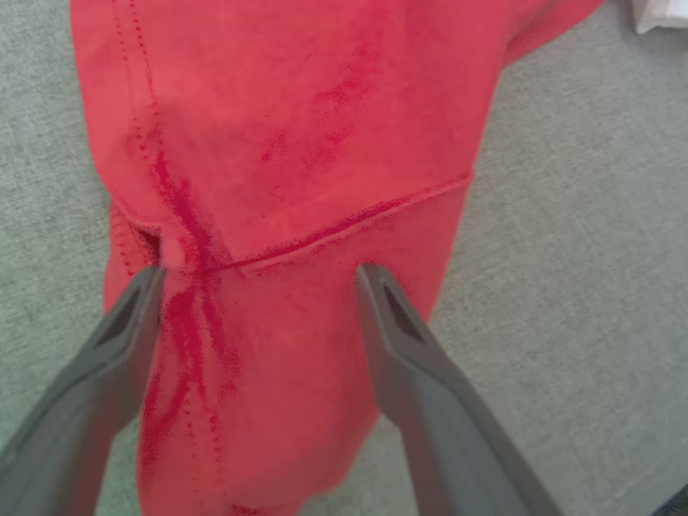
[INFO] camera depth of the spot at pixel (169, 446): 10 centimeters
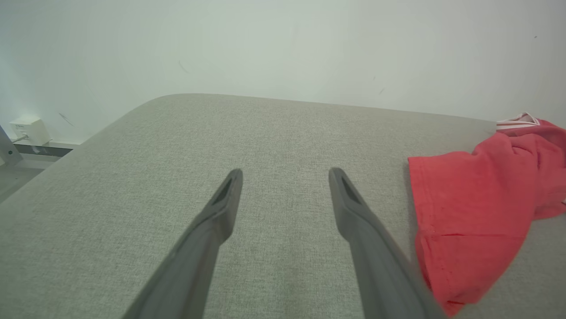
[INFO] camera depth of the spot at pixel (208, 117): 37 centimeters
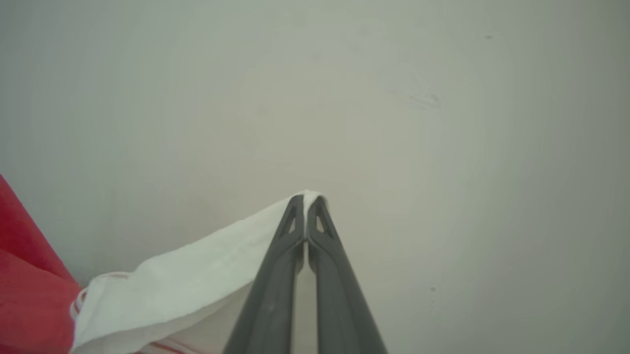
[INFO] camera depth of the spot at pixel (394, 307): 45 centimeters
